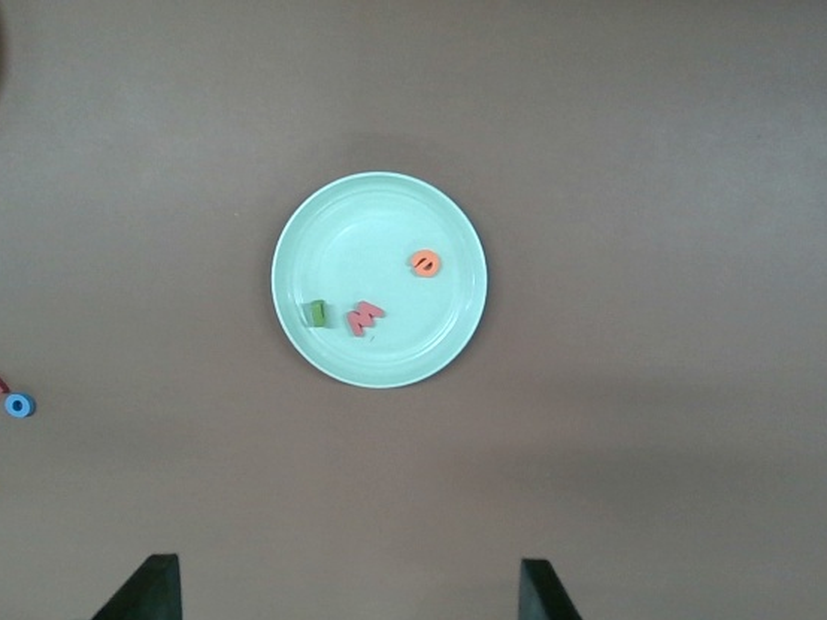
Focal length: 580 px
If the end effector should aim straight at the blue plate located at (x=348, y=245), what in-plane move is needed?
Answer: Left 28mm, then up 123mm.
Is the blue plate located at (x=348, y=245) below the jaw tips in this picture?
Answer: No.
